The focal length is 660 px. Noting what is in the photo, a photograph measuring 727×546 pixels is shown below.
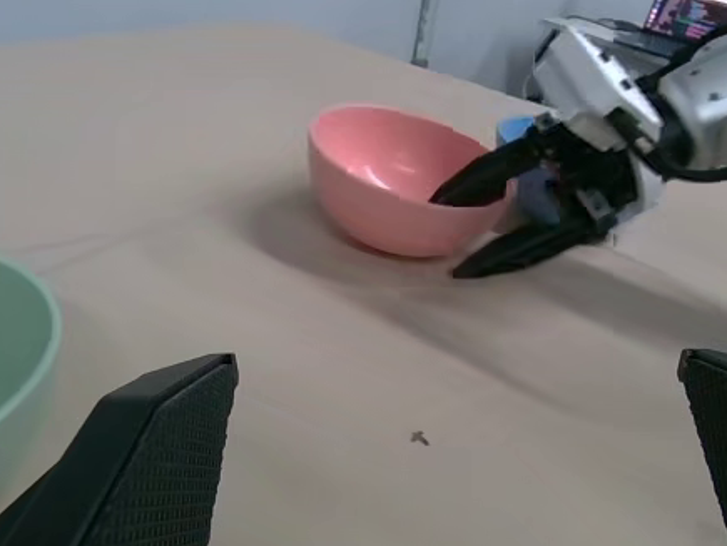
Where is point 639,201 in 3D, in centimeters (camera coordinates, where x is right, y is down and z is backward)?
(15.5, -4.1, -36.5)

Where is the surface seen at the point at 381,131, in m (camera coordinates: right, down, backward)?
(0.013, -0.100, -0.470)

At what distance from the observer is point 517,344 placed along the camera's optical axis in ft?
1.140

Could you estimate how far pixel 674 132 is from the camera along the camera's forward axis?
1.106 feet

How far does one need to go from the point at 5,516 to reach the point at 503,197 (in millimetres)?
358

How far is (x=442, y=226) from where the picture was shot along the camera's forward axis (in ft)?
1.251

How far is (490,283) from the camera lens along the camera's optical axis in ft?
1.313

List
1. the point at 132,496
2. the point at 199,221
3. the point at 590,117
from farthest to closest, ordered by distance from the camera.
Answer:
the point at 199,221 → the point at 590,117 → the point at 132,496

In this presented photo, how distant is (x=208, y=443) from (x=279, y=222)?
34.9cm

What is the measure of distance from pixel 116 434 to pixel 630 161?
1.095 feet

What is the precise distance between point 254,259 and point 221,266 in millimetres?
21

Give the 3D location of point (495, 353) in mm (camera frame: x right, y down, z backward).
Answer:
(69, 42, -337)

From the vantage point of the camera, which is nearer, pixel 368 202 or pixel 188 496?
pixel 188 496

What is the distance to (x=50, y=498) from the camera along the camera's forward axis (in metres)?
0.062

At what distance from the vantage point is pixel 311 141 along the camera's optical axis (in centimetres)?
40.1

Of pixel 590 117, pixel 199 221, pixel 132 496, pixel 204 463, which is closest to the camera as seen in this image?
pixel 132 496

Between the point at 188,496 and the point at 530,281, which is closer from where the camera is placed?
the point at 188,496

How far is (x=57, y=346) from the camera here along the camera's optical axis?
0.706 ft

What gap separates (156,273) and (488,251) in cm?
18.9

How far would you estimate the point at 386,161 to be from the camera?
0.470 meters

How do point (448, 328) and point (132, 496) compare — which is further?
point (448, 328)

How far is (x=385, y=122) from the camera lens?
47.1cm

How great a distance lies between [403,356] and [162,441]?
25.6cm
